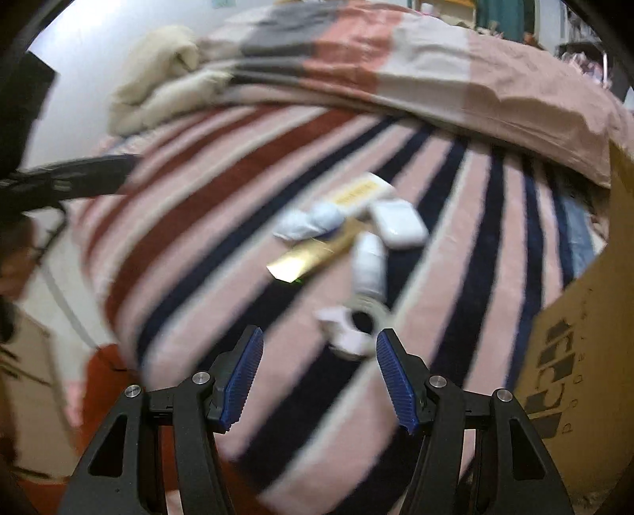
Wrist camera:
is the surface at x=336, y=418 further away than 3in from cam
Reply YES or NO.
YES
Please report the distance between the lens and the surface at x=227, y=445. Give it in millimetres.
~123mm
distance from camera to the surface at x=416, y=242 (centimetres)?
~19.9cm
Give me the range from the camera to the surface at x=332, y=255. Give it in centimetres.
~19.5cm
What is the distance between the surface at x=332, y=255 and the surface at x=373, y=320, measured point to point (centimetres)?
~6.1cm
